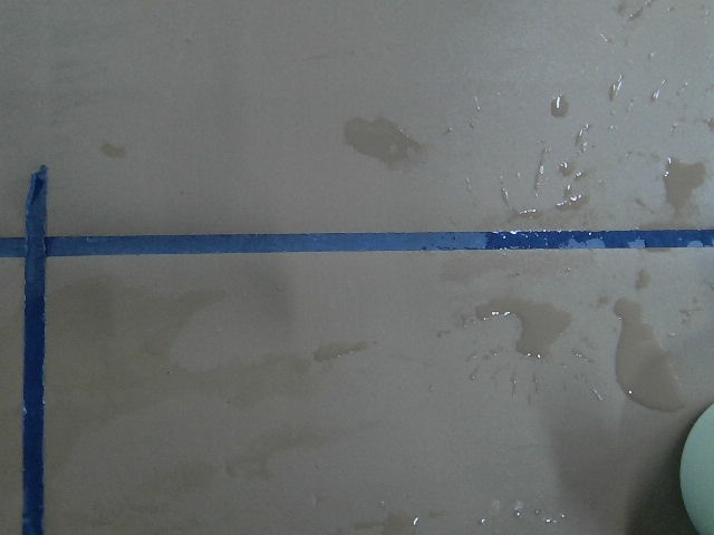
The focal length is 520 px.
<question>What's the range from the camera to the spot at pixel (466, 190) (cm)? A rough figure will do.</question>
<answer>29 cm</answer>
<question>what depth is the spot at pixel (205, 265) at
Report lengths in cm. A rough figure will do.</question>
<answer>27 cm</answer>
<question>Is the spot at pixel (235, 373) at less than 10 cm from the camera? (Y/N)</question>
<answer>N</answer>
<question>I'd like the distance from the camera to the spot at pixel (113, 479). Report lengths in cm. A rough figure will do.</question>
<answer>26 cm</answer>
<question>I want to know how far the spot at pixel (469, 396) is from the camera. Report lengths in cm. A rough figure will do.</question>
<answer>28 cm</answer>
<question>What's the distance from my viewpoint to the spot at pixel (1, 283) (cm)? A rough figure will do.</question>
<answer>26 cm</answer>
<question>Need depth of the spot at pixel (136, 265) from the camera. Report lengths in cm. A rough figure will do.</question>
<answer>27 cm</answer>
